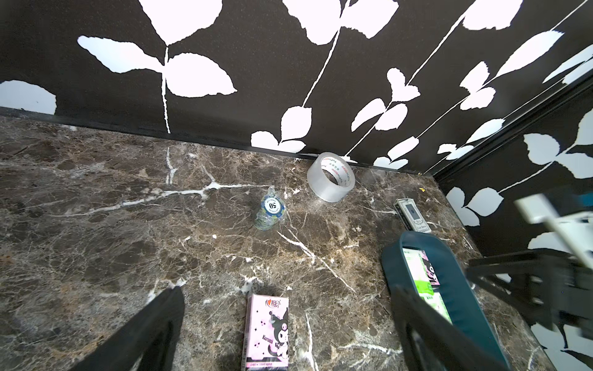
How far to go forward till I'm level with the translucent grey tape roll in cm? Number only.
31.6
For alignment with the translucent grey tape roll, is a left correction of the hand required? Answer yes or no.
No
